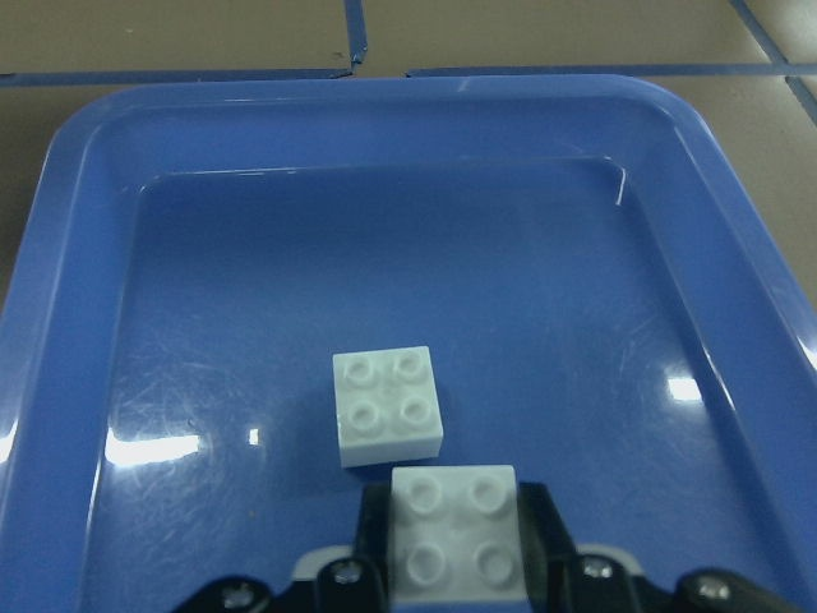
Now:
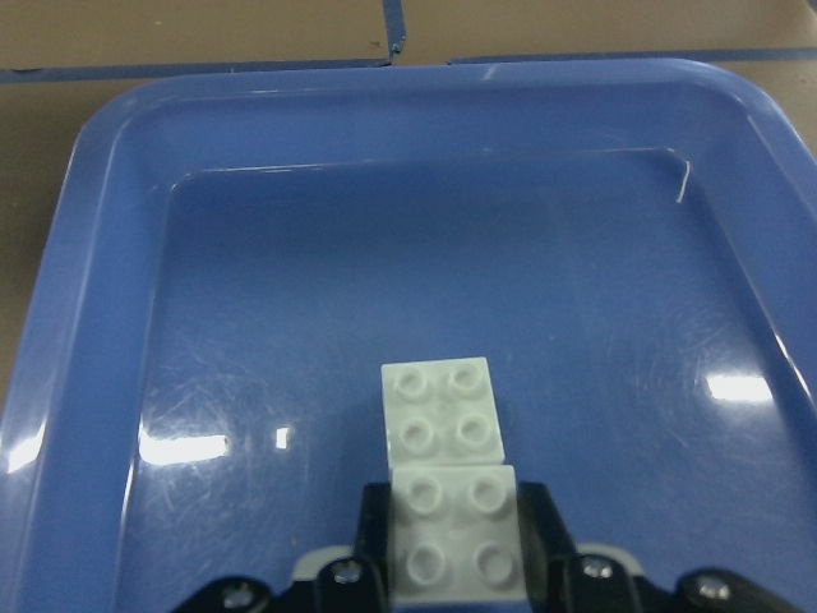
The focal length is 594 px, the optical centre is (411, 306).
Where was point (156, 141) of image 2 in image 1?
[126, 145]
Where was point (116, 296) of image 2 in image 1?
[87, 290]
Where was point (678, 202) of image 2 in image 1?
[616, 206]
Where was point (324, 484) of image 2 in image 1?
[281, 462]
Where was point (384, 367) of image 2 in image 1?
[335, 356]
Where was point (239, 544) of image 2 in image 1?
[201, 516]
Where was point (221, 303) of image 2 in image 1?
[187, 297]
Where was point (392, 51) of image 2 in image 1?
[353, 62]
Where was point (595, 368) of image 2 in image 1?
[531, 357]
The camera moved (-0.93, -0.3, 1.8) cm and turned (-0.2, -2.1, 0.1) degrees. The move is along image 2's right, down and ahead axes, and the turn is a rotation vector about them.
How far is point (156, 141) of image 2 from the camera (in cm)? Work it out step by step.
Match in image 1: (126, 145)
Lens distortion: small
With the camera's turn undone = (126, 145) rotated by (0.2, 2.1, -0.1) degrees = (152, 146)
Disparity in y = 146 − 141 = 5 px, too small to triangulate
Depth by eye ≈ 22.8 cm
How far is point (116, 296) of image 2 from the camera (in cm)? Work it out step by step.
Match in image 1: (87, 290)
Lens distortion: small
With the camera's turn undone = (87, 290) rotated by (0.2, 2.1, -0.1) degrees = (115, 289)
Disparity in y = 289 − 296 = -7 px, too small to triangulate
Depth by eye ≈ 19.5 cm
